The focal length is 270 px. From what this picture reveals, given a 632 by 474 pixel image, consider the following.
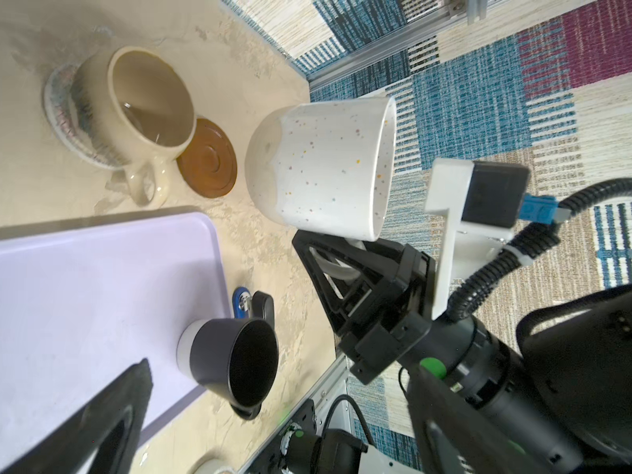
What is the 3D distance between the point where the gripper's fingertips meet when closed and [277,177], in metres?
0.115

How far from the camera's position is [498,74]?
23.22 inches

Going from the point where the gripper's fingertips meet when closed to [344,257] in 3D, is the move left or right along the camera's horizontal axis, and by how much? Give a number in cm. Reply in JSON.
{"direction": "right", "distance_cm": 3.4}

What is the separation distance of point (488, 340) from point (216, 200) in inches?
13.90

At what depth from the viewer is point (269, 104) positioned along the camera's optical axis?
54.3 cm

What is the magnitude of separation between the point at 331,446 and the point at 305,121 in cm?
45.6

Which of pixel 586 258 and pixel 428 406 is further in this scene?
pixel 586 258

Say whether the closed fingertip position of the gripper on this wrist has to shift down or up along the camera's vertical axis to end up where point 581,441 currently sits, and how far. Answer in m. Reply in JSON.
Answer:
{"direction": "down", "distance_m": 0.058}

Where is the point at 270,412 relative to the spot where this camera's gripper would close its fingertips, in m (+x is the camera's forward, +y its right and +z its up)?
(0.377, -0.070, -0.242)

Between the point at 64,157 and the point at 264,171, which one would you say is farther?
the point at 64,157

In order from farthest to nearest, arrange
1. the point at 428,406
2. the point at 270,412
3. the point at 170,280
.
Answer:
1. the point at 270,412
2. the point at 170,280
3. the point at 428,406

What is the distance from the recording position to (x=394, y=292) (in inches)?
7.18

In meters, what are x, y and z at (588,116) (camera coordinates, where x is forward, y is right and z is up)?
(0.538, 0.472, 0.199)

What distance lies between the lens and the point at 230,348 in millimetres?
262

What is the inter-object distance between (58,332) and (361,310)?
265mm

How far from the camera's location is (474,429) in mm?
77

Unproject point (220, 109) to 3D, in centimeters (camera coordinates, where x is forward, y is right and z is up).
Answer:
(41.3, -15.9, 19.7)

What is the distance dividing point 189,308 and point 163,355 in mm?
58

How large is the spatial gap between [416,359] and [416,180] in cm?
54.9

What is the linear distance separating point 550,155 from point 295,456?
686 mm

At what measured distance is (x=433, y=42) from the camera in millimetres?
639

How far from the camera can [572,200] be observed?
0.174m

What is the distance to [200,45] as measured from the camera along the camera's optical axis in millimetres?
386

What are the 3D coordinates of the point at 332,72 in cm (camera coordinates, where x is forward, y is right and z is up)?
(73.1, 4.0, 42.4)

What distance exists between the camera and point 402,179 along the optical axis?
68.8cm

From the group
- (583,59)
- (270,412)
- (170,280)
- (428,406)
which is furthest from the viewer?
(583,59)

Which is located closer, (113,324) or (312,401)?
(113,324)
